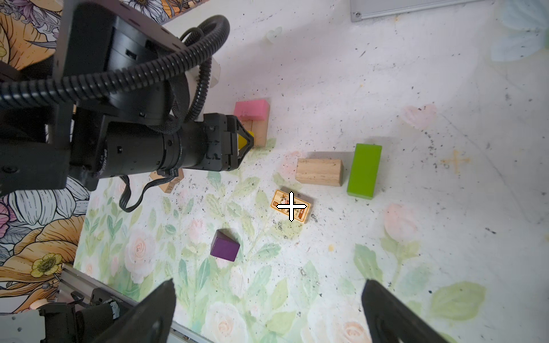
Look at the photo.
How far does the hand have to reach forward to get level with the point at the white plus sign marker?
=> 17.4 centimeters
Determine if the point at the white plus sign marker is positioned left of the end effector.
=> Nope
